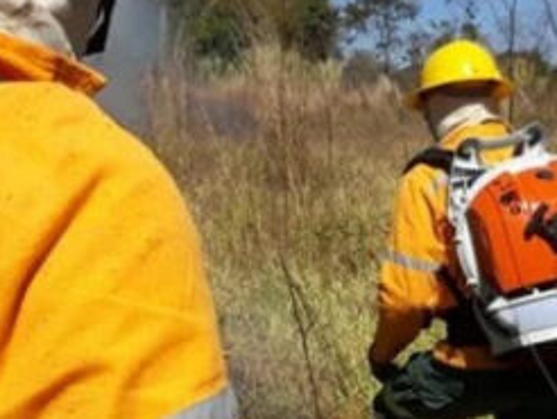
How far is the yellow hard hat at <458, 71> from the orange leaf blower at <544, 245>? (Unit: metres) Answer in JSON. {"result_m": 1.13}
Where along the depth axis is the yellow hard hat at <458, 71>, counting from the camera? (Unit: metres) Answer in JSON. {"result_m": 4.94}
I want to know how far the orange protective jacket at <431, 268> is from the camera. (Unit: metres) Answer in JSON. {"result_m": 4.47}
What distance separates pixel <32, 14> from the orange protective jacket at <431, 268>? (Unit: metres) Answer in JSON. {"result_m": 2.30}
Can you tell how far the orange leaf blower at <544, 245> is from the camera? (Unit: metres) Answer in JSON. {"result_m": 3.91}
